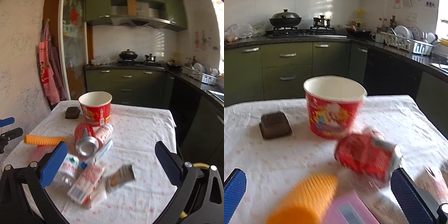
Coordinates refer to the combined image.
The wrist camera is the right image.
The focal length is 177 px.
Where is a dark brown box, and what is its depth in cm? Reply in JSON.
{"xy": [275, 125], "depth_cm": 39.0}
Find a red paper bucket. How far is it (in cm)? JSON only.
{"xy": [334, 110], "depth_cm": 34.9}
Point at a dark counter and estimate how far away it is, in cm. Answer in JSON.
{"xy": [416, 58], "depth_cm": 101.2}
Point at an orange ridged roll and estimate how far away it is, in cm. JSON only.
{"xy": [305, 199], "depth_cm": 16.3}
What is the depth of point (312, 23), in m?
1.796
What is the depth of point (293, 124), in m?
0.431
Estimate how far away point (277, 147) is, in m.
0.360
